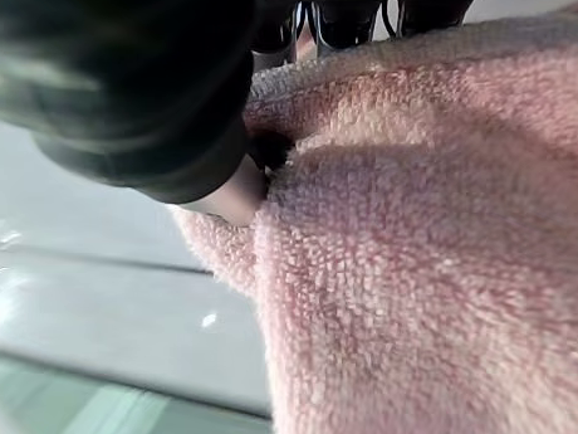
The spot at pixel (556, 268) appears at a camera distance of 10.0 cm.
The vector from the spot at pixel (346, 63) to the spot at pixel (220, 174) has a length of 3.7 cm.
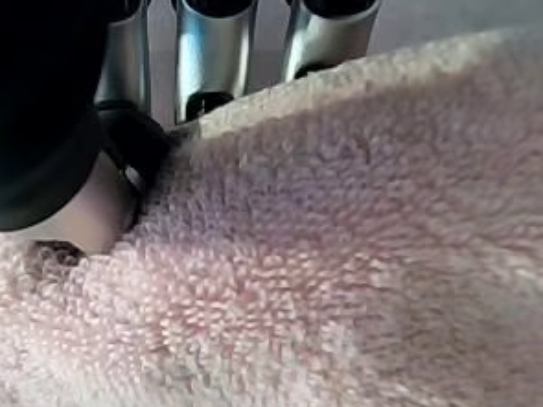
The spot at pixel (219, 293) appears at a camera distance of 10.1 cm.
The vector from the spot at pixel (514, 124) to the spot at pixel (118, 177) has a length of 8.2 cm.
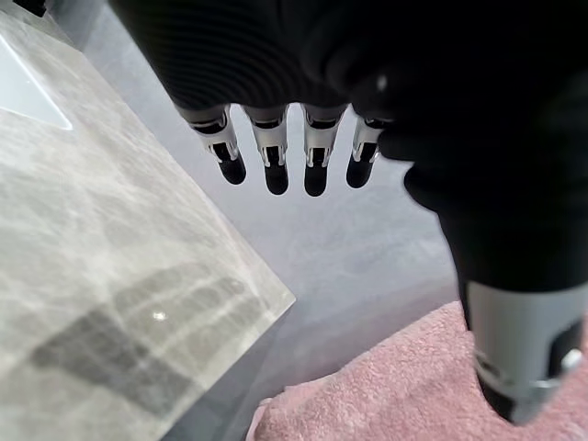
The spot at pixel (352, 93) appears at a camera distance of 6.7 cm.
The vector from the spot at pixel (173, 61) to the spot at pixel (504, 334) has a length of 10.6 cm.
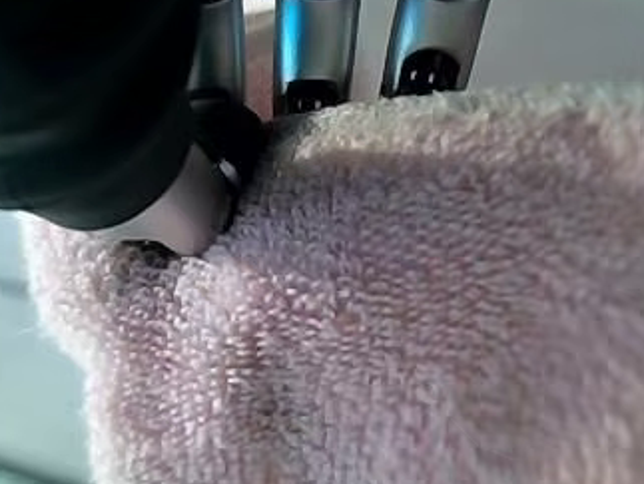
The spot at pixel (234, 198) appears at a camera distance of 10.4 cm.
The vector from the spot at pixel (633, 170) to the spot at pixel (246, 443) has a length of 8.3 cm.
